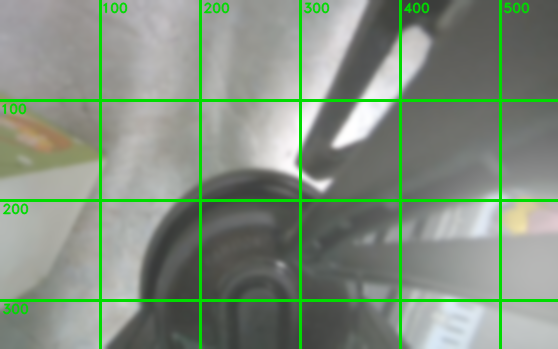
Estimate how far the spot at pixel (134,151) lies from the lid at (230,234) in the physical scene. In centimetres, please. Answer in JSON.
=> {"answer_cm": 14.5}
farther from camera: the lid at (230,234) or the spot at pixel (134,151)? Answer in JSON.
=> {"answer": "spot at pixel (134,151)"}
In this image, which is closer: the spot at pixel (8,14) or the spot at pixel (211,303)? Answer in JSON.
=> {"answer": "spot at pixel (211,303)"}
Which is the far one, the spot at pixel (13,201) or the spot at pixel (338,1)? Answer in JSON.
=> {"answer": "spot at pixel (338,1)"}
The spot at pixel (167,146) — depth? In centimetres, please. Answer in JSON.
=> {"answer_cm": 18.5}
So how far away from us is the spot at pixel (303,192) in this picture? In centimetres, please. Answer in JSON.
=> {"answer_cm": 9.4}
